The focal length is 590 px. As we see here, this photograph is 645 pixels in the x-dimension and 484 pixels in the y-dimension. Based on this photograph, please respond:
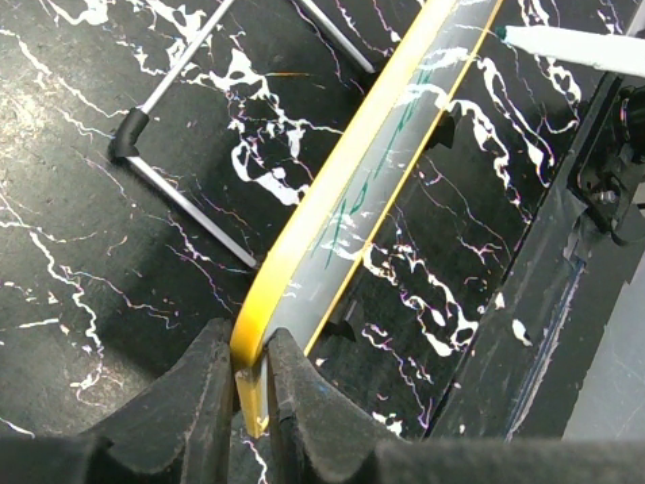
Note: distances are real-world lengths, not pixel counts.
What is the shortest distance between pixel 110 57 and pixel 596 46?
0.711 feet

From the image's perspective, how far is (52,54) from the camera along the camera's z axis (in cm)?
26.9

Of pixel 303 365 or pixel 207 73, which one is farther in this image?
pixel 207 73

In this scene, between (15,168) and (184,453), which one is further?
(15,168)

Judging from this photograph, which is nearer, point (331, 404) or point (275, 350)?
point (331, 404)

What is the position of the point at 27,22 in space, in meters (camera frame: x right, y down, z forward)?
(-0.139, -0.104, 0.264)

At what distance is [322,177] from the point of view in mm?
117

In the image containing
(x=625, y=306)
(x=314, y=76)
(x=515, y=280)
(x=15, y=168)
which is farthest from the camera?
(x=625, y=306)

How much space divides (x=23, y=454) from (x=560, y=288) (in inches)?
19.48

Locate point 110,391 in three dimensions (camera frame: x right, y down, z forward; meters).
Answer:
(-0.103, 0.072, 0.271)

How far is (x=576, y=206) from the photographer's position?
0.50 meters

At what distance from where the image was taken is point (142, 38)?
296 millimetres

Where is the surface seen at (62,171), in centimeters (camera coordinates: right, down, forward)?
(-12.3, -3.4, 26.7)

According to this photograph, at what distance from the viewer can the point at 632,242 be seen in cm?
53.7

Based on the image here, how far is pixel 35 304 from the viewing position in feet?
0.84

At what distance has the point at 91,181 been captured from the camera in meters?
0.28

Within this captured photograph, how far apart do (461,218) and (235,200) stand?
17.7 cm

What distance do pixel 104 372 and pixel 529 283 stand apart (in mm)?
323

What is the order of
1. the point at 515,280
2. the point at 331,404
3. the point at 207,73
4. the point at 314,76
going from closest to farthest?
the point at 331,404 → the point at 207,73 → the point at 314,76 → the point at 515,280

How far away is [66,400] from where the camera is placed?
0.850ft

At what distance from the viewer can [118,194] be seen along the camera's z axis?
282 mm

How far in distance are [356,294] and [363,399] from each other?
6.5cm

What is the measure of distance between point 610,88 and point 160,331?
0.44 m
